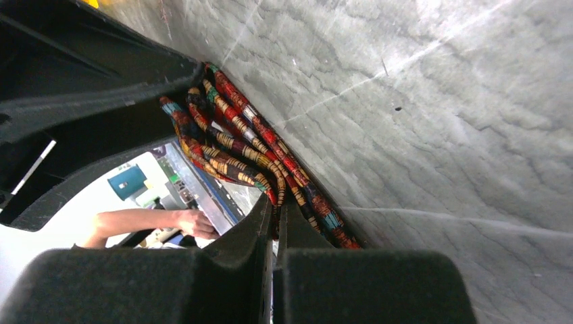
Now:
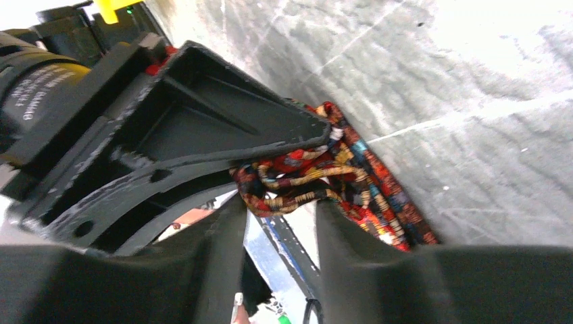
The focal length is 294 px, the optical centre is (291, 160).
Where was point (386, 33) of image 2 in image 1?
[355, 107]
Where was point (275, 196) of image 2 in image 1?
moved
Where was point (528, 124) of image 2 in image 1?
[545, 252]
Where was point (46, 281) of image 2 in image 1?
on the gripper
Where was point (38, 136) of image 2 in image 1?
out of view
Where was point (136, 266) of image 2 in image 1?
on the gripper
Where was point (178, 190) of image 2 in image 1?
moved
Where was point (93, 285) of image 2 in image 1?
on the gripper
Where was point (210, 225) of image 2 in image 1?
on the gripper
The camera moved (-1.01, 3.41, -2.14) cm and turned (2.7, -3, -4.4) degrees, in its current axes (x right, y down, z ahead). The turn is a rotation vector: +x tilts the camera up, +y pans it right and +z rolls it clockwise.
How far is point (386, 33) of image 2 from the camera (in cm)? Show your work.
Match in image 1: (355, 107)
Lens distortion: small
Corrected for the turn = (355, 107) rotated by (-2.7, 3, 4.4) degrees = (374, 126)
Disparity in y = 126 - 33 = 93 px
Pixels from centre = 126 - 160 = -34 px
Depth = (focal length · move down - pixels from centre · move ahead) / disparity = (294 · 3.41 - (-34) · (-2.14)) / 93 = (1002.54 - 72.76) / 93 = 929.78 / 93 = 10.0 cm
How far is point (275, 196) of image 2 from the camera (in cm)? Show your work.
Match in image 1: it moved, so can't triangulate
Depth ≈ 13.7 cm
